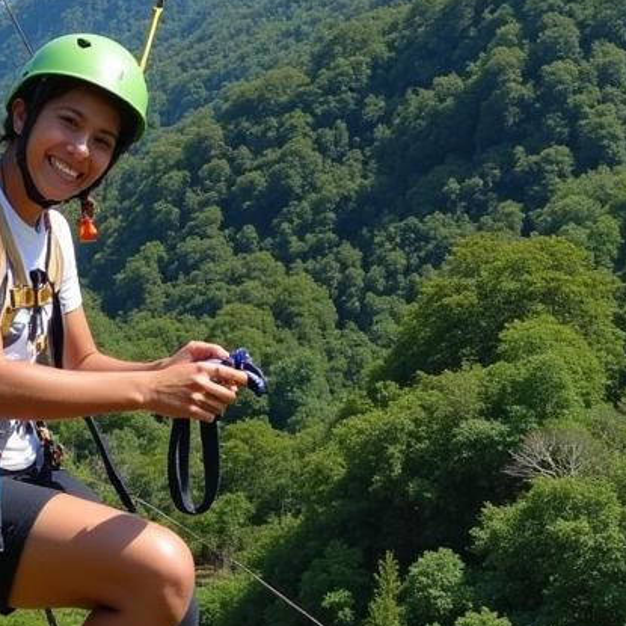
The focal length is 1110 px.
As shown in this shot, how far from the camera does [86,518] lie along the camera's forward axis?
114 inches

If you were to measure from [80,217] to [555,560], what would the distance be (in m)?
26.0

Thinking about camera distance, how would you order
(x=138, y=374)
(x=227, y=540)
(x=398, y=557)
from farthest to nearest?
(x=227, y=540) > (x=398, y=557) > (x=138, y=374)

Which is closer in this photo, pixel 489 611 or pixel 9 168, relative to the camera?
pixel 9 168

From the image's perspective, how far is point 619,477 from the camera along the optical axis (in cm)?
2889

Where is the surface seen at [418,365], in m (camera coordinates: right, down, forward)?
(4.08, 2.01, 46.63)

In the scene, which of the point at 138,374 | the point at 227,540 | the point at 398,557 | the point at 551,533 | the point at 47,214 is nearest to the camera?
the point at 138,374

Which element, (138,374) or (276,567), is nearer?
(138,374)

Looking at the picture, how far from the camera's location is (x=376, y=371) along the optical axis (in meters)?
49.8

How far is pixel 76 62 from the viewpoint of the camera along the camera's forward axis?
307 centimetres

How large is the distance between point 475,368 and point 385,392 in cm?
620

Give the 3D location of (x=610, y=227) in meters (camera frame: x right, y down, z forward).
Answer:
(18.60, -5.74, 74.40)

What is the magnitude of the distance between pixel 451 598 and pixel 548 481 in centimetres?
403

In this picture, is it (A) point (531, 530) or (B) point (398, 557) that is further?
(B) point (398, 557)

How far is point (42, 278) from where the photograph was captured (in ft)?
10.2

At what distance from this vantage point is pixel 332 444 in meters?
43.7

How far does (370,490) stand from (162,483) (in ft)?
93.0

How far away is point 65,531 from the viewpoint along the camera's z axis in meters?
2.83

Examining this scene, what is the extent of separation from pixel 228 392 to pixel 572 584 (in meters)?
26.5

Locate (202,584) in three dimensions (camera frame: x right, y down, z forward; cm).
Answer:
(-514, 1209, 5166)

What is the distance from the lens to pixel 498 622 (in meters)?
27.5

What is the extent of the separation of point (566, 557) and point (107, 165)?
85.4 ft

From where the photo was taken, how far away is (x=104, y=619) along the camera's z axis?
296 centimetres
